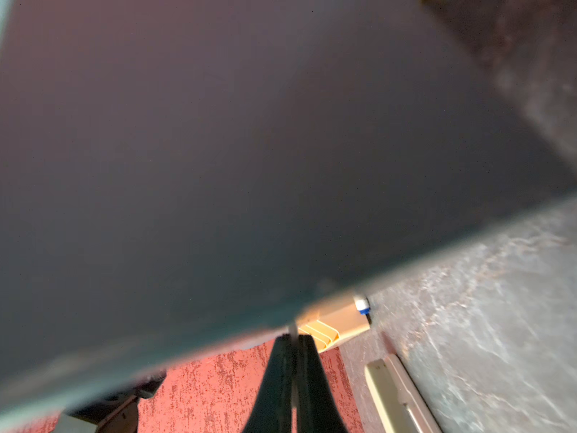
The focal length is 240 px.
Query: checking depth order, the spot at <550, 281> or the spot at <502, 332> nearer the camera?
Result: the spot at <550, 281>
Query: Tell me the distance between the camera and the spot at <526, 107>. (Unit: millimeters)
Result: 91 mm
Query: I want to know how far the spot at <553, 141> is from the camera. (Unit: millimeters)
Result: 86 mm
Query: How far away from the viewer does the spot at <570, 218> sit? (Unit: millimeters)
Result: 86 mm
